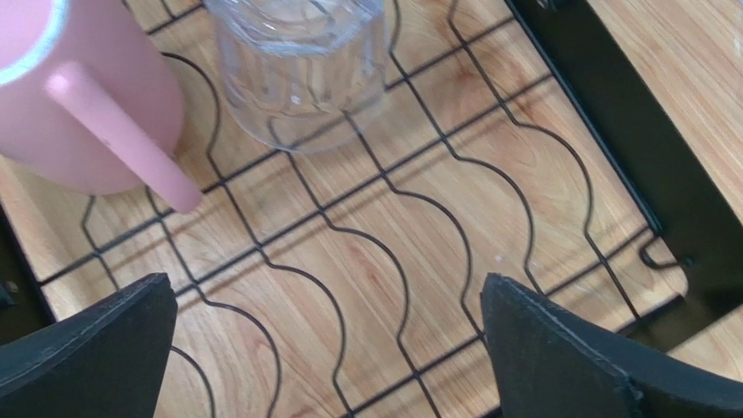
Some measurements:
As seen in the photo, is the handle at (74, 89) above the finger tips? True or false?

True

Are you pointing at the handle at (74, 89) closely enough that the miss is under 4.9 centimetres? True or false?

False

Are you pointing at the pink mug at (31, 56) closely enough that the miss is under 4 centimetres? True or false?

False

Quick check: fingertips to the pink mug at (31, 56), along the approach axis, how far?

7.6 centimetres

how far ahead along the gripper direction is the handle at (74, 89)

7.3 centimetres

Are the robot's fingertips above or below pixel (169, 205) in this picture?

Below

